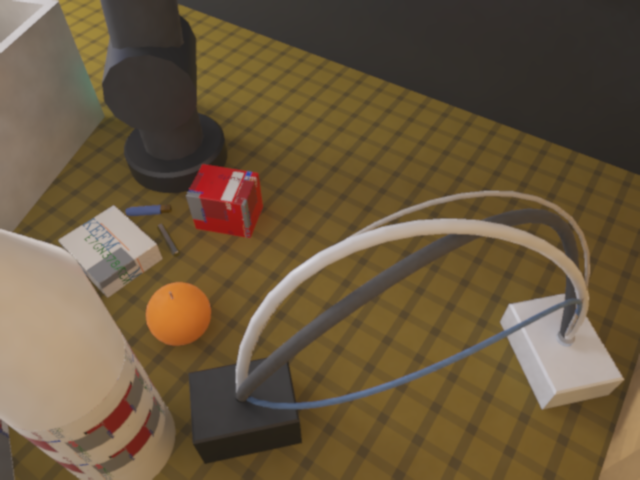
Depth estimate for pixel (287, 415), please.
The camera is 17.1 inches from pixel (287, 415).

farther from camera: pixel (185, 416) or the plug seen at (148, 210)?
The plug seen at (148, 210), I'd say.

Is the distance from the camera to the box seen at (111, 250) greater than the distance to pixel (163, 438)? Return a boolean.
True

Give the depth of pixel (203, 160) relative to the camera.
Its depth is about 25.9 inches.

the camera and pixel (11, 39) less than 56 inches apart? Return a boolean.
True

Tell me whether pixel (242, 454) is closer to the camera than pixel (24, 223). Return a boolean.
True

